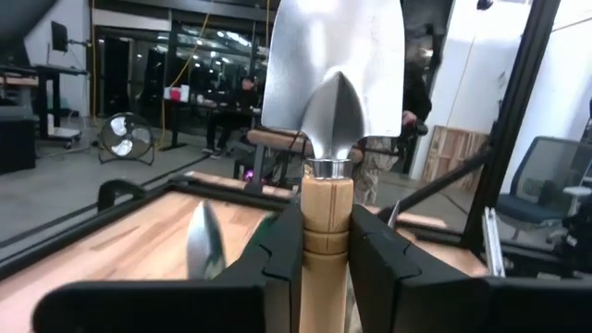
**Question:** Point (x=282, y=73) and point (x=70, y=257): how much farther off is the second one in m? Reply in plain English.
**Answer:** The gap is 0.35 metres.

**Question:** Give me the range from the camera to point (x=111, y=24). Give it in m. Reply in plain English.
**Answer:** Estimated at 4.36 metres.

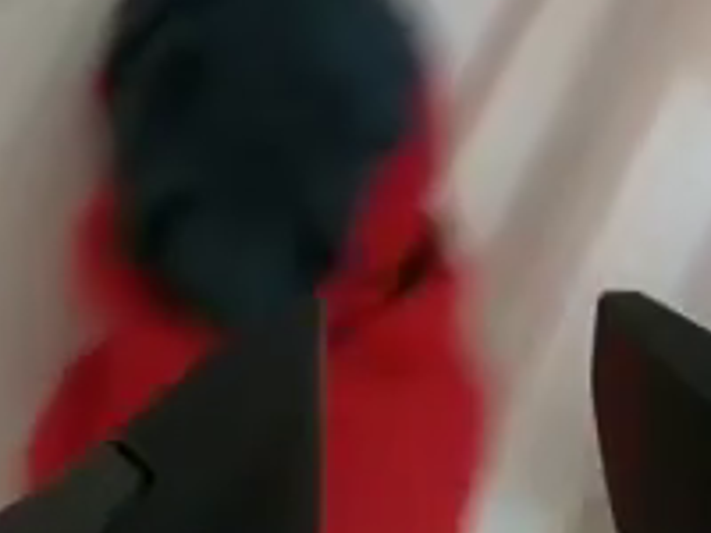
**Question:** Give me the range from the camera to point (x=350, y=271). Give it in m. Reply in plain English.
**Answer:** Estimated at 0.21 metres.

